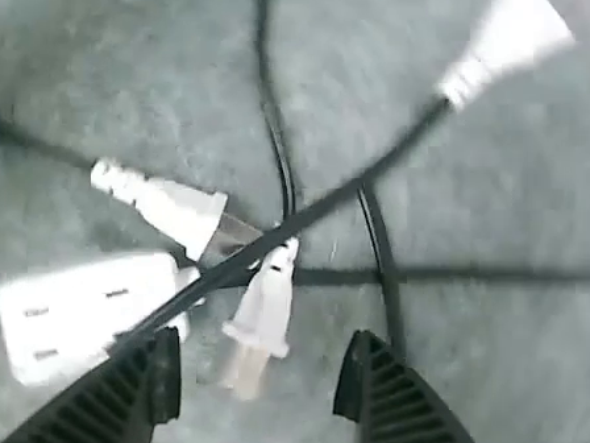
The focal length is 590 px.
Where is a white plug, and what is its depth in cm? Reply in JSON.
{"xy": [257, 327], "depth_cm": 17.7}
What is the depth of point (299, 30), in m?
0.183
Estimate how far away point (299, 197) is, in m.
0.190
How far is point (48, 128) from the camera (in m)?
0.176
